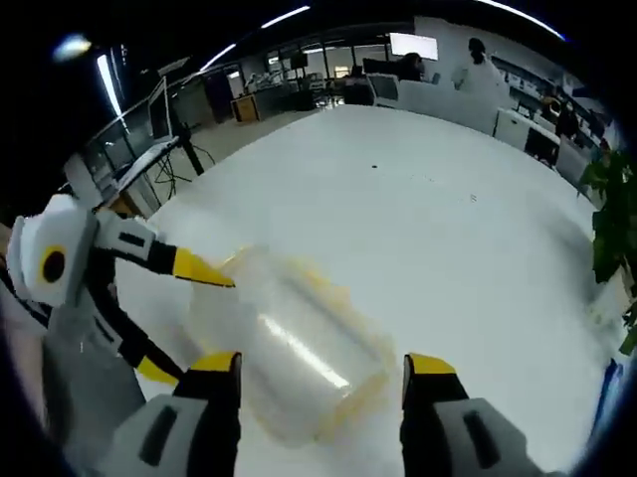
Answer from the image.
Out of the point at (293, 99) and the point at (342, 267), closest to the camera is the point at (342, 267).
The image puts the point at (441, 340) at a depth of 7.1 in.
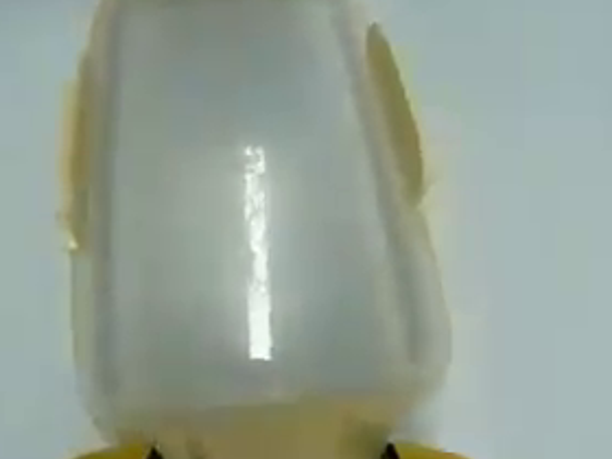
Out of the point at (71, 390) and the point at (377, 114), closest to the camera is the point at (71, 390).
The image puts the point at (298, 335) at a depth of 5.1 in.
